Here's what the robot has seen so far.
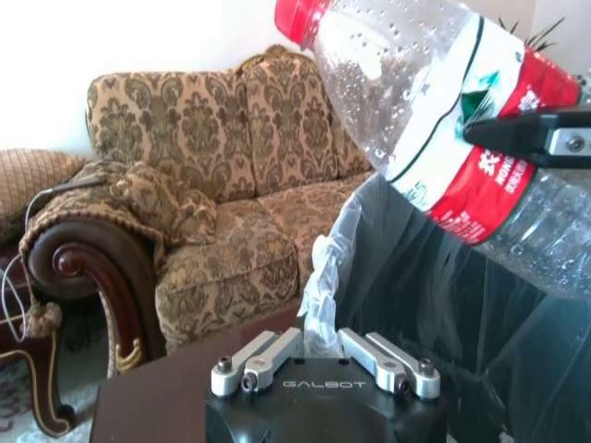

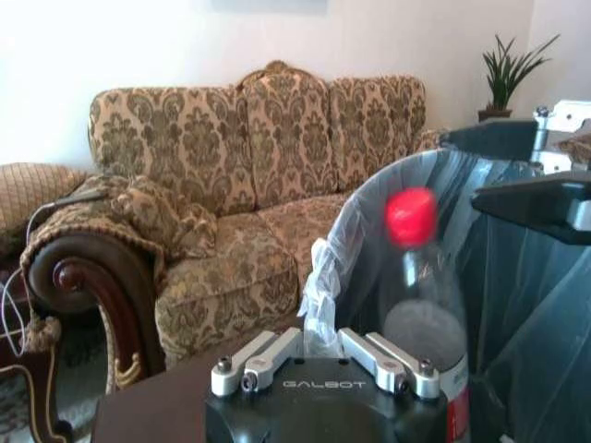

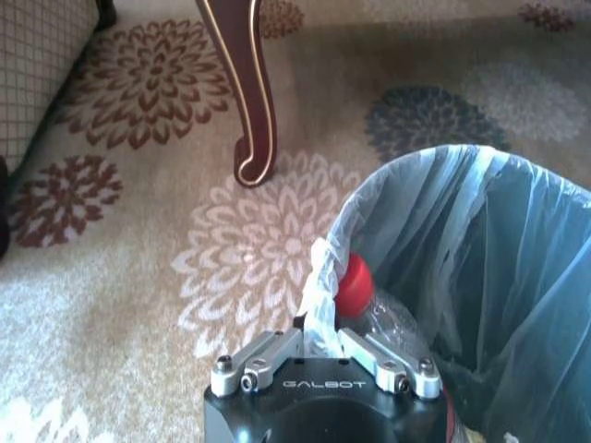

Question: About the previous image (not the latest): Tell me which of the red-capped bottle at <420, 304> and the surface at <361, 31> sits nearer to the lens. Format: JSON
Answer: {"answer": "red-capped bottle at <420, 304>"}

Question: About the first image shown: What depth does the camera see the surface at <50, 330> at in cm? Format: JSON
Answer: {"answer_cm": 94.6}

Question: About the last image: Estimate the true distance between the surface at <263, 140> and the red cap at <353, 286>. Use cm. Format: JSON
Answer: {"answer_cm": 46.4}

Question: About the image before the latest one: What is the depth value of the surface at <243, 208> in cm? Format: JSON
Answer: {"answer_cm": 164.9}

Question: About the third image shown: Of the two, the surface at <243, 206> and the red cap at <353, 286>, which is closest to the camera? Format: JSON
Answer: {"answer": "red cap at <353, 286>"}

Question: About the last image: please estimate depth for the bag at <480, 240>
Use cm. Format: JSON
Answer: {"answer_cm": 25.7}

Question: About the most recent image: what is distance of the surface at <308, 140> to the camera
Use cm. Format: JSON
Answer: {"answer_cm": 75.6}

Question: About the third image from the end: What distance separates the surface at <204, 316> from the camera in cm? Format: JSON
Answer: {"answer_cm": 108.4}

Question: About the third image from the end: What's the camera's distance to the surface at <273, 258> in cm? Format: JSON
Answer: {"answer_cm": 116.4}

